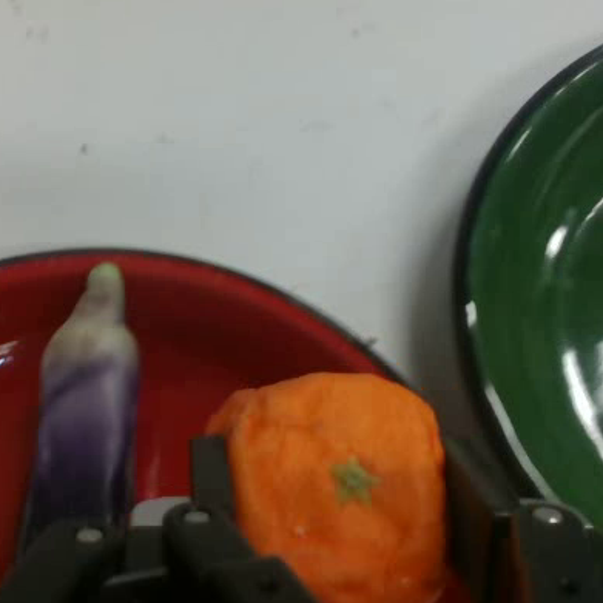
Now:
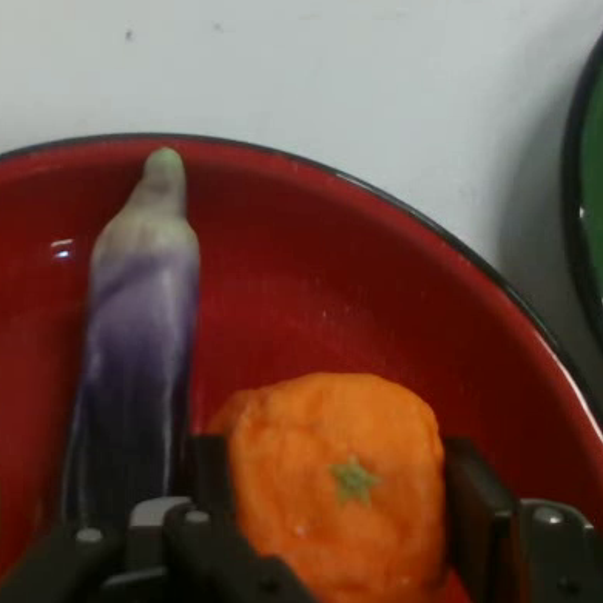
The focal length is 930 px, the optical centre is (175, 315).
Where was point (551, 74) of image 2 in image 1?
[456, 177]
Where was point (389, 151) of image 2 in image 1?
[313, 251]
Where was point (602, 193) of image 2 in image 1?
[488, 293]
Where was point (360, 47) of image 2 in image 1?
[287, 155]
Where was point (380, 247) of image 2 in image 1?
[294, 346]
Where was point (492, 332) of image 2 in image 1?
hidden
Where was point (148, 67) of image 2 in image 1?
[101, 178]
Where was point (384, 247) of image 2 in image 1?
[298, 346]
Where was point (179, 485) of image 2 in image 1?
hidden
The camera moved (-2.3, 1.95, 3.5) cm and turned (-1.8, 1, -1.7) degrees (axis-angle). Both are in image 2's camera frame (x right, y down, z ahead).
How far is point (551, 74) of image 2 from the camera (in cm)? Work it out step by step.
Same point in image 1: (456, 177)
Lens distortion: small
Without the rotation = (456, 177) rotated by (1.8, -1, 1.7) degrees = (444, 156)
Shift in x = 444 − 551 = -107 px
Pixels from centre = 444 − 175 = 269 px
Depth = (focal length × move right − pixels from centre × move ahead) ÷ shift = (930 × (-2.3) − 269 × 3.5) ÷ (-107) = (-2139 − 941.5) ÷ (-107) = -3080.5 ÷ (-107) = 28.8 cm
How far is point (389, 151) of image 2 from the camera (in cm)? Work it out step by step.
Same point in image 1: (313, 251)
Lens distortion: small
Without the rotation = (313, 251) rotated by (1.8, -1, 1.7) degrees = (299, 226)
Shift in x = 299 − 389 = -90 px
Pixels from centre = 299 − 175 = 124 px
Depth = (focal length × move right − pixels from centre × move ahead) ÷ shift = (930 × (-2.3) − 124 × 3.5) ÷ (-90) = (-2139 − 434) ÷ (-90) = -2573 ÷ (-90) = 28.6 cm
